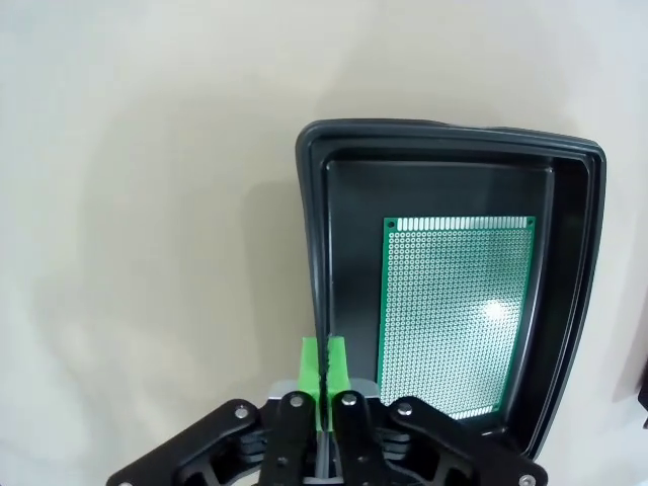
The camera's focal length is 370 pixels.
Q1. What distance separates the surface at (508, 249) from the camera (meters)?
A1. 0.165 meters

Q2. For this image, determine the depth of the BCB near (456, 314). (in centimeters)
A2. 17.2 centimeters

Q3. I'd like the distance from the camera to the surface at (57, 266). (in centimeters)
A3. 15.4 centimeters

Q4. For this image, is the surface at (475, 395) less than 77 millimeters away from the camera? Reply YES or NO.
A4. NO

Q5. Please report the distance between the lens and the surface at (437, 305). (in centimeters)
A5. 17.0 centimeters

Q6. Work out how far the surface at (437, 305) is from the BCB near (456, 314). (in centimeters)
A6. 1.2 centimeters

